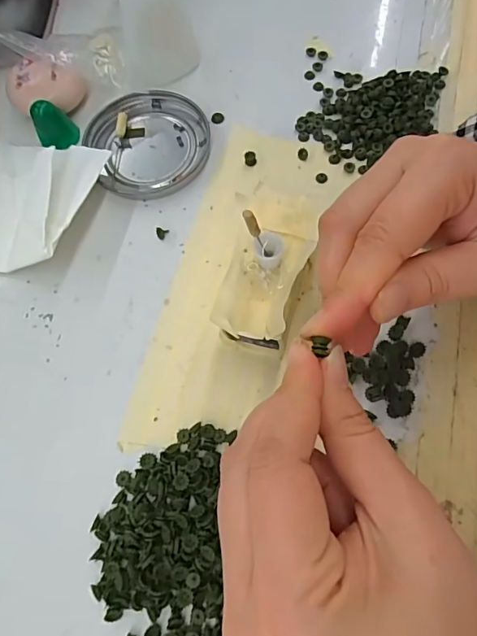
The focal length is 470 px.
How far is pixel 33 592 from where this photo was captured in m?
0.23

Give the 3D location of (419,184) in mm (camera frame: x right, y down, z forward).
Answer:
(64, -48, 155)

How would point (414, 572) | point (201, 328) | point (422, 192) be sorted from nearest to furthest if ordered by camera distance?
point (414, 572) < point (422, 192) < point (201, 328)

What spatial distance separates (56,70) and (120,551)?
27.4cm

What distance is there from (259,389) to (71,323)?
11.1 centimetres

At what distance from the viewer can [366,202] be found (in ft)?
0.56

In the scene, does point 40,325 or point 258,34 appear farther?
point 258,34

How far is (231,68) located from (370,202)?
0.20m

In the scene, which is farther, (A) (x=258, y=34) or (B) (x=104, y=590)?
(A) (x=258, y=34)

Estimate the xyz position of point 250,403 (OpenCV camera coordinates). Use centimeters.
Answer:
(0.8, 4.3, 24.6)

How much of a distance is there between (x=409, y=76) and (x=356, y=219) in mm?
195

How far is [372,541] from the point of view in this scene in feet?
0.46

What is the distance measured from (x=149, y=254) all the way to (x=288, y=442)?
0.17 m

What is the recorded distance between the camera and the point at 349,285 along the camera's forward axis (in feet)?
0.52

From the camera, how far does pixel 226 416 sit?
245 millimetres

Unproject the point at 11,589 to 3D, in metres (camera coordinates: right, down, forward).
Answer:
(-0.101, 0.121, 0.235)

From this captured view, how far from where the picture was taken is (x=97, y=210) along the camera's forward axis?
0.939 feet

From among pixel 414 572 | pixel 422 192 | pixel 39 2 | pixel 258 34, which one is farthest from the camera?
pixel 39 2

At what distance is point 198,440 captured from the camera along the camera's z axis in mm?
239

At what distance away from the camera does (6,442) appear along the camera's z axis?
25.5 centimetres

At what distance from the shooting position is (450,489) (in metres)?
0.22

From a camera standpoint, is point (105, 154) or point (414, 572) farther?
point (105, 154)

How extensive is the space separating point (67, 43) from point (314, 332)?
27.4 cm
